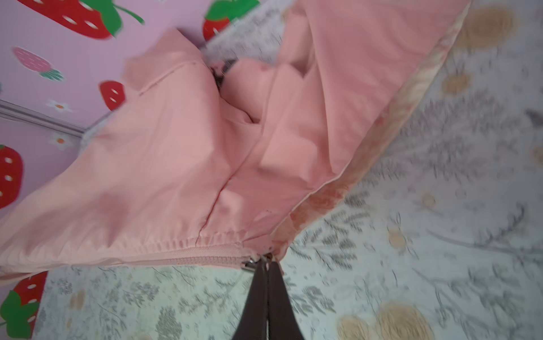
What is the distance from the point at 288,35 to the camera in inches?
10.12

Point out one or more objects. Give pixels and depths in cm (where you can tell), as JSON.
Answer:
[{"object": "jacket", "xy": [176, 162], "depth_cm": 25.8}, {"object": "zipper", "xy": [205, 259]}]

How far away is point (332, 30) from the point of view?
0.214 meters

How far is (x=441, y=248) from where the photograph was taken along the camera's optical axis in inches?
6.72

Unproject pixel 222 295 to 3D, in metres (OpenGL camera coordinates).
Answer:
(-0.063, -0.169, -0.265)

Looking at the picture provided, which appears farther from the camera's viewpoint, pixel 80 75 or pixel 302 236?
pixel 80 75

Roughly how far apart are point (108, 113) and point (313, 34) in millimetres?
757

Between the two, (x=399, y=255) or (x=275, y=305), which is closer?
(x=275, y=305)

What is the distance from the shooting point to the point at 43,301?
529 mm

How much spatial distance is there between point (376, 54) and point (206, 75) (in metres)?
0.212

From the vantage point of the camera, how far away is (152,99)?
304 mm

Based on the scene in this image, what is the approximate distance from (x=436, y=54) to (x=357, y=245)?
0.208 metres

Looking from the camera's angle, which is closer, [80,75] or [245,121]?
[245,121]

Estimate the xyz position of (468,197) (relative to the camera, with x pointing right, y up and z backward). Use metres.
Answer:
(0.179, -0.027, -0.170)

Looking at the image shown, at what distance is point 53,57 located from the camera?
1.570 feet

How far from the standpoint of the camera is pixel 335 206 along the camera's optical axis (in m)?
0.220

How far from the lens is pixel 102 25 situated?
42.4 centimetres

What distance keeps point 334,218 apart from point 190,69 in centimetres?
26.9
